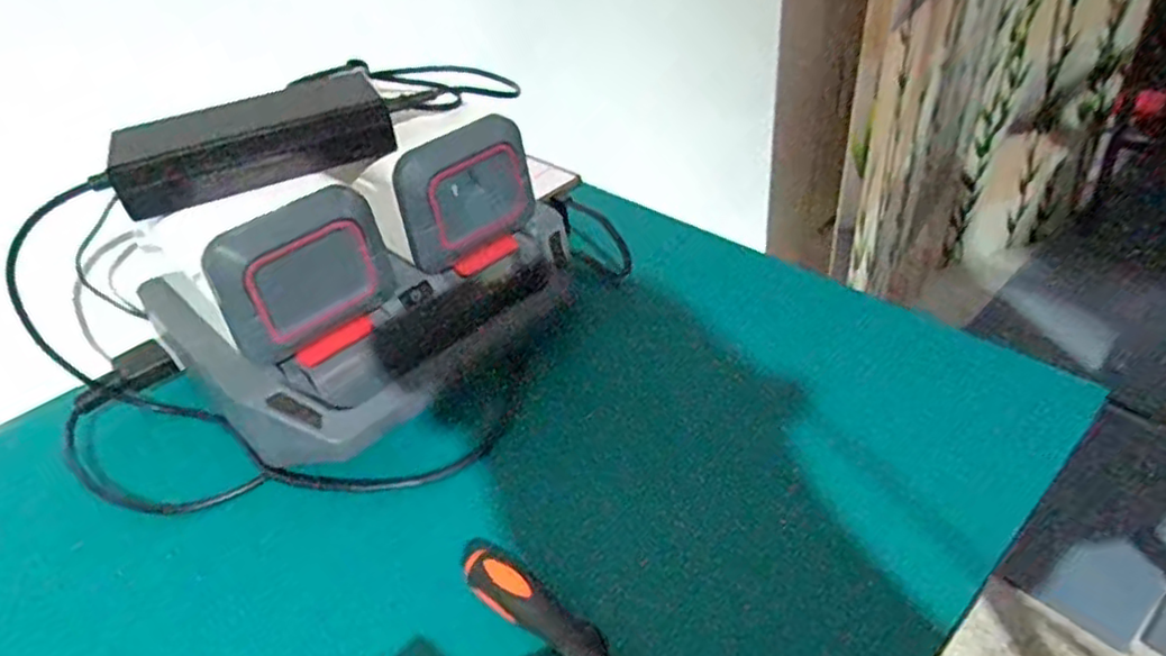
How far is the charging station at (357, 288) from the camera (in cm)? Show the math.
Edge pixels: (161, 342), (578, 175)
Physical size: about 31.9 cm
Apparent size = sqrt((578 - 161)^2 + (342 - 175)^2) = 449 px
Focal length: about 720 px
Distance from the camera = focal length * physical size / apparent size = 720 * 31.9 / 449 = 51.2 cm
